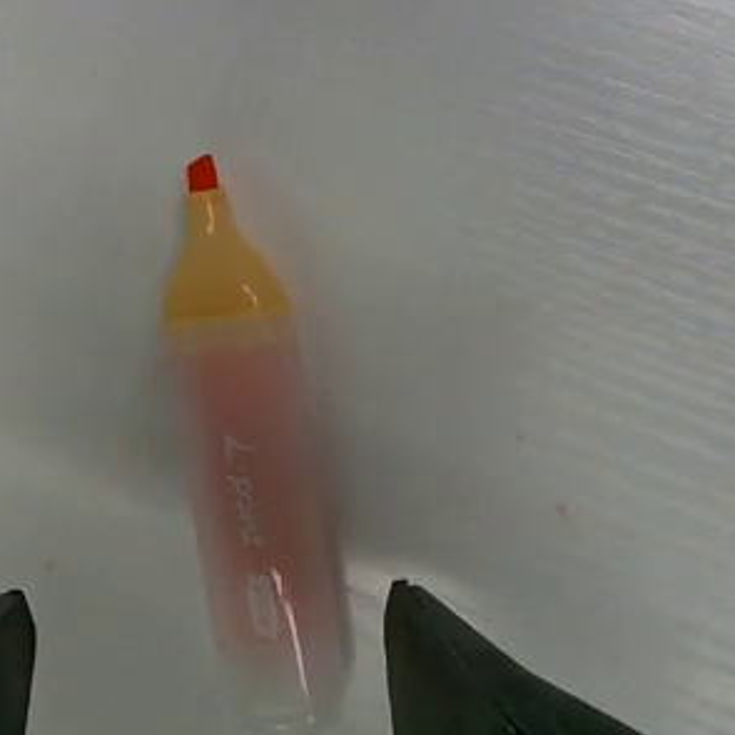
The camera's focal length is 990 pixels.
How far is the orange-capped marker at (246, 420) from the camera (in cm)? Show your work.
Physical size ≈ 10.8 cm
Edges: (202, 157), (296, 720)
Size in the image = √((296 - 202)² + (720 - 157)²) = 571 px
Distance = focal length · physical size / size in the image = 990 · 10.8 / 571 = 18.7 cm
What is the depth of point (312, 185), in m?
0.166
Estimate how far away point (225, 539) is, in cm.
17.8
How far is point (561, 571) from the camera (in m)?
0.175
